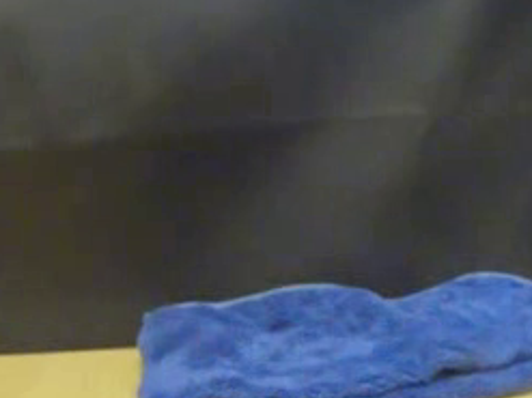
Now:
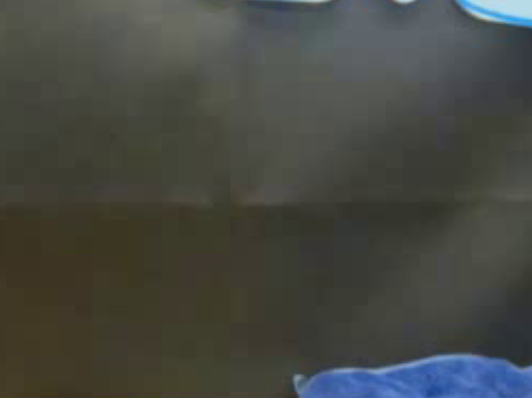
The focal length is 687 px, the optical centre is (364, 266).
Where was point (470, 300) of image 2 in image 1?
[332, 225]
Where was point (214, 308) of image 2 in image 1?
[52, 251]
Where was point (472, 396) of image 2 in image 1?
[316, 329]
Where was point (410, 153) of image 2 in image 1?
[238, 78]
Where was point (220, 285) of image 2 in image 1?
[55, 227]
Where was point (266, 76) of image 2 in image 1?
[81, 17]
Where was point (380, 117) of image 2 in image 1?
[202, 43]
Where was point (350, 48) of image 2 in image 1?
out of view
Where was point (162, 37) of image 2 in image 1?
out of view
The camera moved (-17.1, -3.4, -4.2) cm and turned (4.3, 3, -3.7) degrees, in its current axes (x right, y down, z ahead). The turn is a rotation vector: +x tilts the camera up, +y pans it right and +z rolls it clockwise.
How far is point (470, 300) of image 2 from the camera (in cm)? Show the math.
In image 1: (332, 225)
Lens distortion: too large to triangulate
Depth ≈ 66.8 cm
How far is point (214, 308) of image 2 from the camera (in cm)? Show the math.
In image 1: (52, 251)
Lens distortion: too large to triangulate
Depth ≈ 58.7 cm
